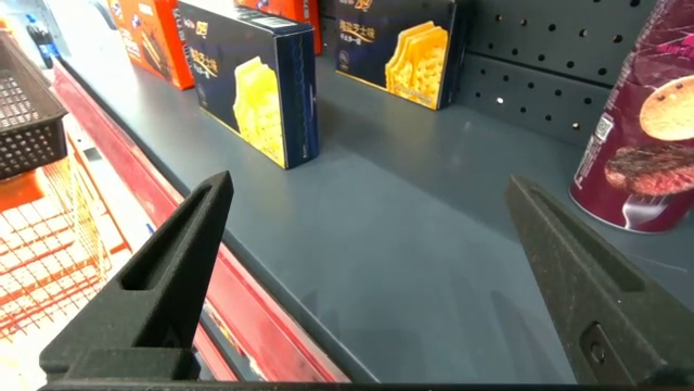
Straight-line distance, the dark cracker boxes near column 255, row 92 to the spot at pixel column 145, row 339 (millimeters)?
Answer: approximately 234 millimetres
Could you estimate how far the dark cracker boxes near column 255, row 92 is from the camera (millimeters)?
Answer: approximately 272 millimetres
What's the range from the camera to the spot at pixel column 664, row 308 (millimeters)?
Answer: approximately 71 millimetres
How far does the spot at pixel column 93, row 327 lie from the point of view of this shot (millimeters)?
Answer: approximately 65 millimetres
